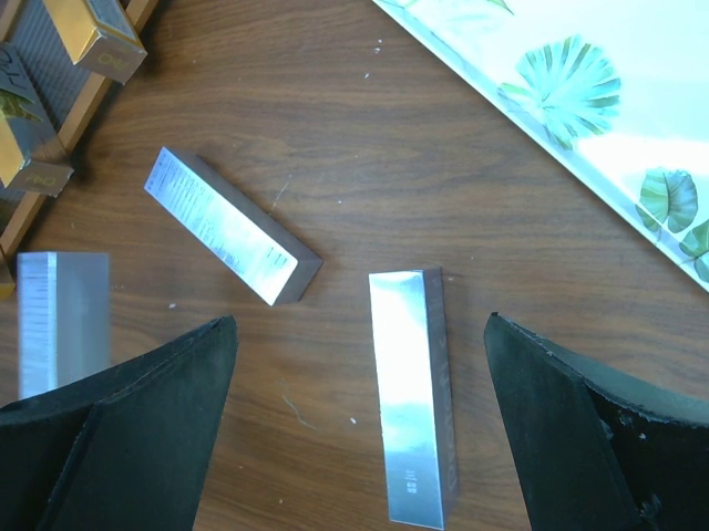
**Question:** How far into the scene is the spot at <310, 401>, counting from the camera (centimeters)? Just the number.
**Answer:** 36.6

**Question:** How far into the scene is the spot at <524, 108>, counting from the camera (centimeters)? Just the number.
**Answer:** 28.0

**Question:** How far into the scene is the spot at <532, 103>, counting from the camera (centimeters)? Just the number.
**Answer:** 27.8

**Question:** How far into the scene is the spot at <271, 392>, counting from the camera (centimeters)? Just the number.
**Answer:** 38.2

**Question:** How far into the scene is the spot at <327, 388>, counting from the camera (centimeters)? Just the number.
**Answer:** 35.8

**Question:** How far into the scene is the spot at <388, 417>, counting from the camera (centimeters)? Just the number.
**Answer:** 28.9

